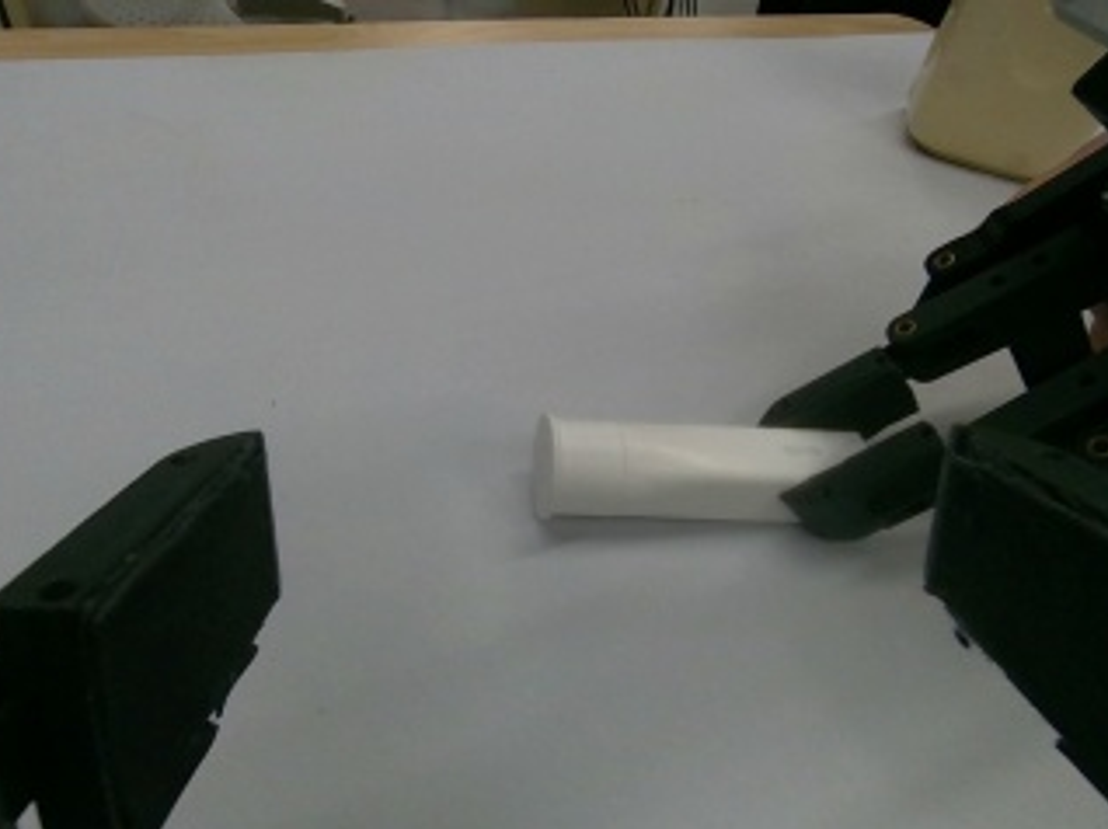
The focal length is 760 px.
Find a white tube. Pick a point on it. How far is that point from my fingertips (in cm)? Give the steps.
Where the fingertips would meet: at (584, 468), depth ≈ 11.4 cm
White tube: at (674, 471), depth ≈ 18.9 cm
Forward = object depth − fingertip depth = 18.9 − 11.4 = 7.5 cm
Right of the fingertips ≈ 2.9 cm
Down from the fingertips ≈ 0.6 cm
Total distance = √(forward² + right² + down²) = √(7.5² + 2.9² + 0.6²) = 8.1 cm
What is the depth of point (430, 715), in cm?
16.0
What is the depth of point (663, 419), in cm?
23.2
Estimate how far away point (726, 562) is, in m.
0.197
